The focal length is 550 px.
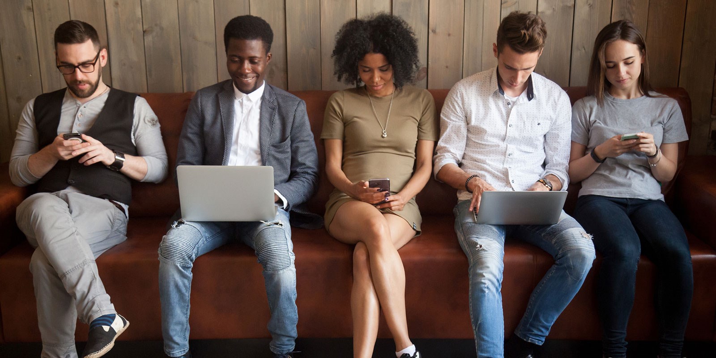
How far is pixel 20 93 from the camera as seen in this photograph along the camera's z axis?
2.39 m

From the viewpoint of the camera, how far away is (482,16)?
2.29 m

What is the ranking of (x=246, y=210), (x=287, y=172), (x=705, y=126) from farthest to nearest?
(x=705, y=126), (x=287, y=172), (x=246, y=210)

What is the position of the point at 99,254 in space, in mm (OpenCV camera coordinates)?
(-837, 245, 1778)

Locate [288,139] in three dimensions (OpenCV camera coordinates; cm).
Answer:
(-25, -14, 200)

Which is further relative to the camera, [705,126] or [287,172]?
[705,126]

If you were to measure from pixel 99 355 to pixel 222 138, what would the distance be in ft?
2.65

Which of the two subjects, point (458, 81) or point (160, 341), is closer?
point (160, 341)

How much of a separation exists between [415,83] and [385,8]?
331 mm

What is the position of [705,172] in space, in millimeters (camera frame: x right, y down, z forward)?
(1270, -24, 2014)

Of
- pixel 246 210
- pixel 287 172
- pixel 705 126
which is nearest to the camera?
pixel 246 210

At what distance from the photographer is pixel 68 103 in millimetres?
2035

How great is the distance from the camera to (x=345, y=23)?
214cm

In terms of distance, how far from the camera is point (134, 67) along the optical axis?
7.79 ft

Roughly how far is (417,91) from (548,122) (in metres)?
0.49

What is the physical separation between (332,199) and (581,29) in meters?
1.29

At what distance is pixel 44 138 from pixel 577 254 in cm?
187

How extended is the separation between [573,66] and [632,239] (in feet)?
3.05

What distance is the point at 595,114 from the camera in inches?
78.9

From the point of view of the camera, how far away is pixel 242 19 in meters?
1.95

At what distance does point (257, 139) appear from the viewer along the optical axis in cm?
199

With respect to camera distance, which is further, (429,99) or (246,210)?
(429,99)

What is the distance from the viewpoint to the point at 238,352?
1851 millimetres
